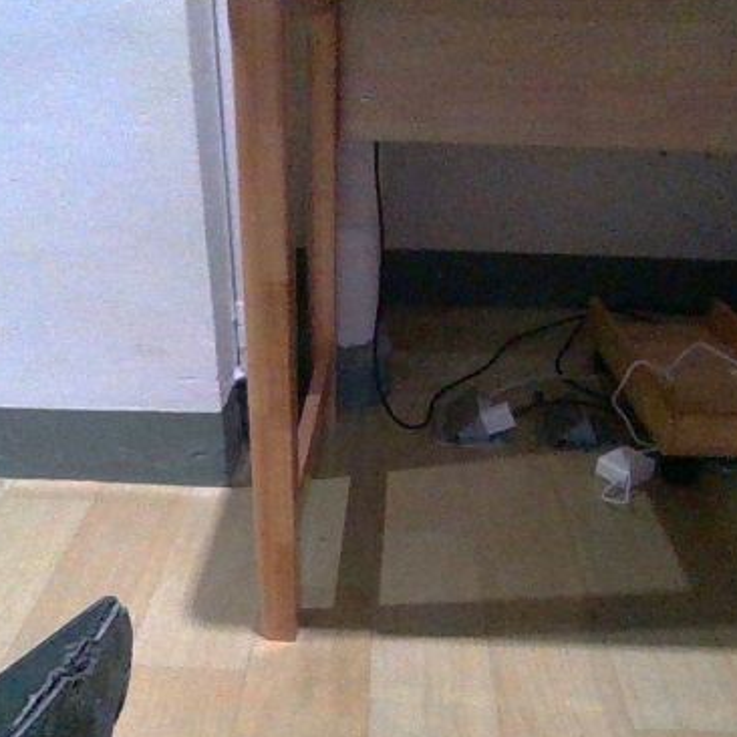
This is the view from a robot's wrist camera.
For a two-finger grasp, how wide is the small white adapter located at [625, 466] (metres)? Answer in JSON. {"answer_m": 0.071}
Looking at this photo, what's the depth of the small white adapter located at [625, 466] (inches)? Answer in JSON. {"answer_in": 41.7}
